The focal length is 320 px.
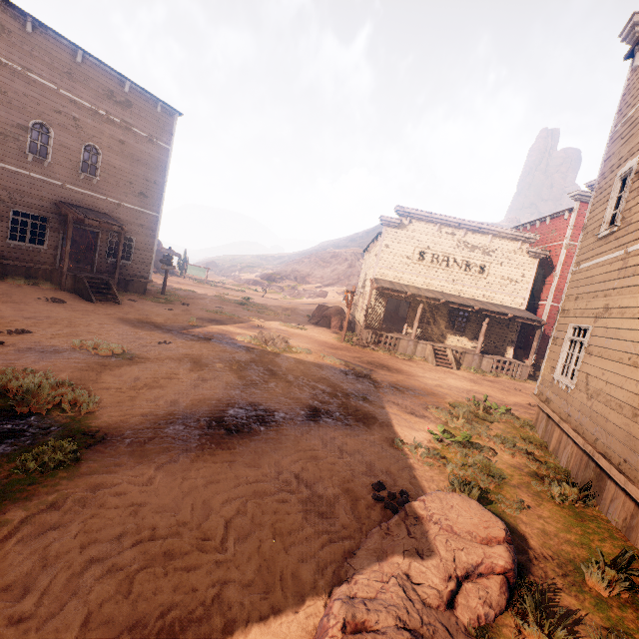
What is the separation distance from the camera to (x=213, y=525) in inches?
142

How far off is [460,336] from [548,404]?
12.6m

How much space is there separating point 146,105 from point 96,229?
738cm

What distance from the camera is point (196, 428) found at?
5.67 metres

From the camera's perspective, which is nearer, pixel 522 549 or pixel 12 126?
pixel 522 549

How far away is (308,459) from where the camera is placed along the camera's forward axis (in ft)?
17.9

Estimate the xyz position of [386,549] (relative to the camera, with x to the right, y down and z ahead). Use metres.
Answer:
(0.78, 2.67, 3.71)

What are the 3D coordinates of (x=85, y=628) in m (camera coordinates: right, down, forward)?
(-1.78, 2.35, 2.43)

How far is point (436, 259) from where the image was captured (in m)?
20.6

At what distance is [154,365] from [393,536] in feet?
22.0

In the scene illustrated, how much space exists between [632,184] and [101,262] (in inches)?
852

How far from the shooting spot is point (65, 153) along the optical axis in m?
15.2

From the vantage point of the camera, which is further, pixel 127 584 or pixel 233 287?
pixel 233 287

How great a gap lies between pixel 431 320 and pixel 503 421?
456 inches

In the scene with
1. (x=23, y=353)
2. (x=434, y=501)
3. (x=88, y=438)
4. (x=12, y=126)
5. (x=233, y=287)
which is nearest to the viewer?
(x=434, y=501)

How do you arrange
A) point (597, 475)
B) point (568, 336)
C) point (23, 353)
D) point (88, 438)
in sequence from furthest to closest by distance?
point (568, 336)
point (23, 353)
point (597, 475)
point (88, 438)

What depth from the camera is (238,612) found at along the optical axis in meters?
2.76

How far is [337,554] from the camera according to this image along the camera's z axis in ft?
11.8

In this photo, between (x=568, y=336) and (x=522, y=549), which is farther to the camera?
(x=568, y=336)

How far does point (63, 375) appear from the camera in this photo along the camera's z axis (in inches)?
254

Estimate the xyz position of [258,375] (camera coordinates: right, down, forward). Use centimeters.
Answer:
(-180, 165, 934)

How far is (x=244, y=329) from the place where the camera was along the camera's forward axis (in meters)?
16.0

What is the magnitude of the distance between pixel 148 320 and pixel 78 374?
6835mm
